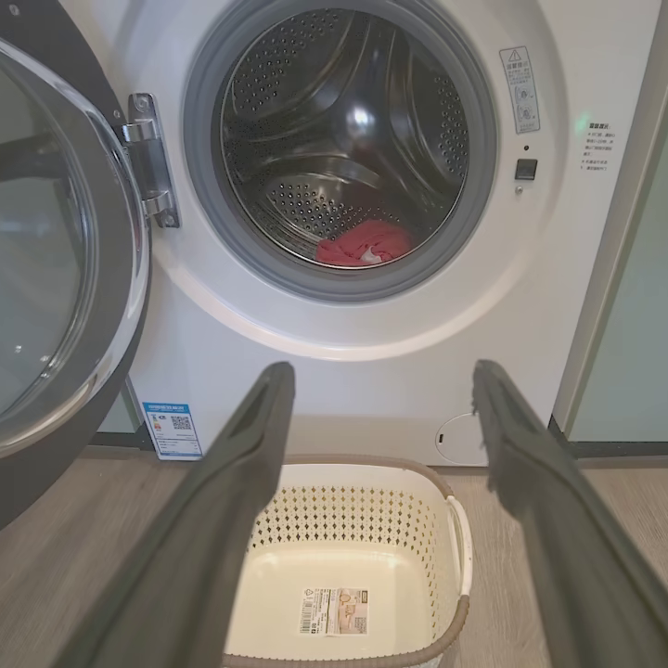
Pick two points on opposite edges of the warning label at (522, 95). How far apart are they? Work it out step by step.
Physical size ≈ 8.1 cm
Edges: (512, 48), (530, 132)
Size in the image = √((530 − 512)² + (132 − 48)²) = 86 px
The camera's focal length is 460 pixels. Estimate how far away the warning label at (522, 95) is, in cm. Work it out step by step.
Distance from the camera = focal length × physical size ÷ size in the image = 460 × 8.1 ÷ 86 = 43.3 cm
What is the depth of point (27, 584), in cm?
57.6
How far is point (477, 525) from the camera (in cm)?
65.9
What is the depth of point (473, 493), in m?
0.709
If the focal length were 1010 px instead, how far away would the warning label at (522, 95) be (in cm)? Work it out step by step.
Distance from the camera = focal length × physical size ÷ size in the image = 1010 × 8.1 ÷ 86 = 95.1 cm
